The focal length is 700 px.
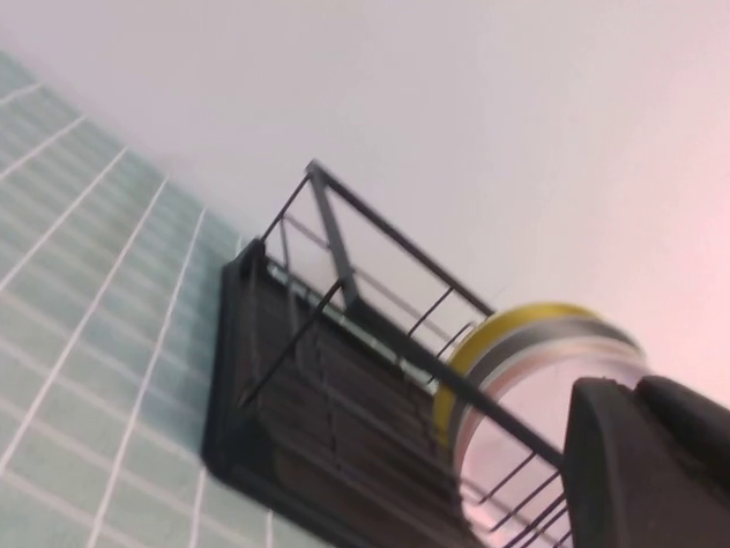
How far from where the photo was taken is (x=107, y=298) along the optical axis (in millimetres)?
508

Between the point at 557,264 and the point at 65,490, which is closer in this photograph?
the point at 65,490

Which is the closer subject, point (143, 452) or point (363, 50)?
point (143, 452)

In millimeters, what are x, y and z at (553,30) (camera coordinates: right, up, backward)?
(198, 255, -744)

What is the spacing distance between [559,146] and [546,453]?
43.4 centimetres

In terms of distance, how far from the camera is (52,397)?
382mm

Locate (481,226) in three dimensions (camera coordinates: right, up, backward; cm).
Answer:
(13.4, 5.6, -81.3)

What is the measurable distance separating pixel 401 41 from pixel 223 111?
202 millimetres

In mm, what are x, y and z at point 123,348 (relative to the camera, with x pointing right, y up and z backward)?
(-162, -50, -469)

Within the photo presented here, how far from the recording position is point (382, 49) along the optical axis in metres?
0.740

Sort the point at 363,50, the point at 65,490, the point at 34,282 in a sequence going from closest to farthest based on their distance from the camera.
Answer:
1. the point at 65,490
2. the point at 34,282
3. the point at 363,50

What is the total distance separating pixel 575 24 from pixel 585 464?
72.6cm

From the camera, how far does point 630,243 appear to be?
836mm

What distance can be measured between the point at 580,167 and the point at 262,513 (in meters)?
0.553

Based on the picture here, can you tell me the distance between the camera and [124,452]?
1.259ft

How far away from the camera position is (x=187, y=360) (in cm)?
51.3

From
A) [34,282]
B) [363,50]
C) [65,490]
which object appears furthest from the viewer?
[363,50]

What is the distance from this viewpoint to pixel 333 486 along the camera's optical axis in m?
0.454

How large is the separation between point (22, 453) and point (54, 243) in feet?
0.737

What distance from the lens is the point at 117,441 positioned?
0.388 meters

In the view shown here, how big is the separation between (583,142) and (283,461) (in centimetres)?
53.1

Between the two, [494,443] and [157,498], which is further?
[494,443]

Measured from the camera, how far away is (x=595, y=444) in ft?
0.319
